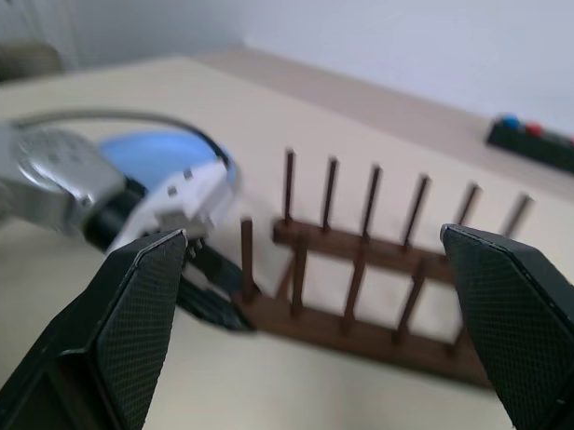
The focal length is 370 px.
For this image, determine the depth of point 366,244. Use inches.
11.8 inches
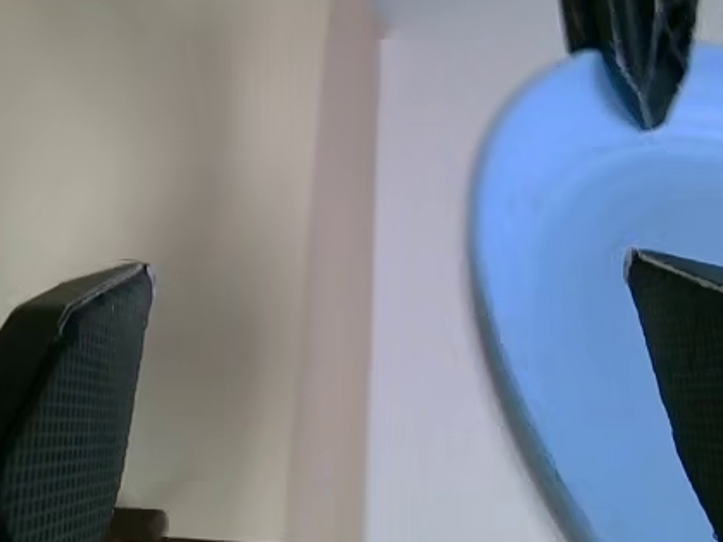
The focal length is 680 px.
For this image, determine the depth of point 553,187. Use inches.
7.3 inches
